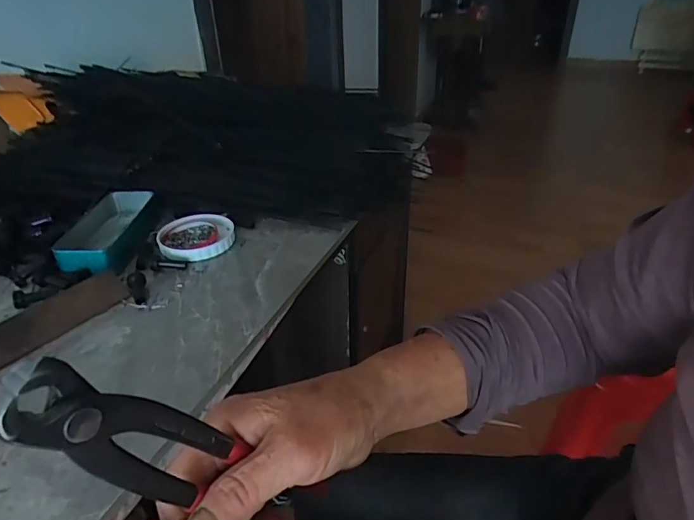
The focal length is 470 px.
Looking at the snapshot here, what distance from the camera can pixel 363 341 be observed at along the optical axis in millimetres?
1029

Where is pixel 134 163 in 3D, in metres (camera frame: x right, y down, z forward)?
(-0.306, -0.139, 0.689)

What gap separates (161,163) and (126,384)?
0.391 meters

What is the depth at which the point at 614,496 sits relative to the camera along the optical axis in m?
0.380

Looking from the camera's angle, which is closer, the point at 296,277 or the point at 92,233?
the point at 296,277

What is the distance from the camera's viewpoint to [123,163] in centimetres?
69.4

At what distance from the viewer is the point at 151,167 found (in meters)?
0.678

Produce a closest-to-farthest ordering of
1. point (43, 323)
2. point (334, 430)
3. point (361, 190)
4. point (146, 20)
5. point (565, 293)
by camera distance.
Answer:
point (334, 430) < point (565, 293) < point (43, 323) < point (361, 190) < point (146, 20)

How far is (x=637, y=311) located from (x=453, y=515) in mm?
321

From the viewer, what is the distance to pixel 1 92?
30.48 inches

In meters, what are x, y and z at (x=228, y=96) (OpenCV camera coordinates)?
(-0.191, -0.263, 0.765)

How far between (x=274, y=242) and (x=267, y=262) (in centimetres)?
5.3

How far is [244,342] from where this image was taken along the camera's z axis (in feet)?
1.436

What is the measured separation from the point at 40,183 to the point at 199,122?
235 mm

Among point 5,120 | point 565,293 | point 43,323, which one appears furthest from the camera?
point 5,120

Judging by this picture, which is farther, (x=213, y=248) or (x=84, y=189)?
(x=84, y=189)

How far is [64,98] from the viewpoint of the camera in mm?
829

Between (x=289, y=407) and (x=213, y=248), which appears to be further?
(x=213, y=248)

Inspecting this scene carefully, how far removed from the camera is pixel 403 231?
800 mm

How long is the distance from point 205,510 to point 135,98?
692 mm

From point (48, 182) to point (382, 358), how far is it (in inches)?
23.98

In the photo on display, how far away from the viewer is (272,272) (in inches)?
21.12

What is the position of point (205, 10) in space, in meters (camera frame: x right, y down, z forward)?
(-0.384, -0.678, 1.293)
